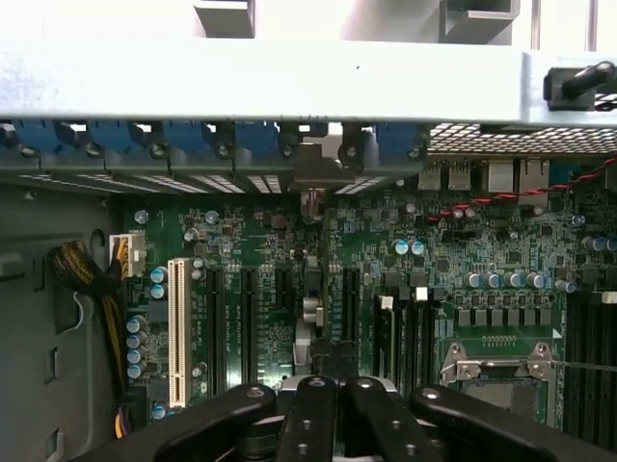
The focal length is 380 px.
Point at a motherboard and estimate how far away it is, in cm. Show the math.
Position in the image: (453, 300)
Edge pixels: (126, 298), (567, 306)
Apparent size = √((567 - 126)² + (306 - 298)²) = 441 px
Actual size ≈ 27.2 cm
Depth = focal length · actual size / apparent size = 380 · 27.2 / 441 = 23.4 cm
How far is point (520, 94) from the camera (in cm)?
8.2
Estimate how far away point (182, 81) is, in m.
0.077
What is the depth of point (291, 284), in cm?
22.4
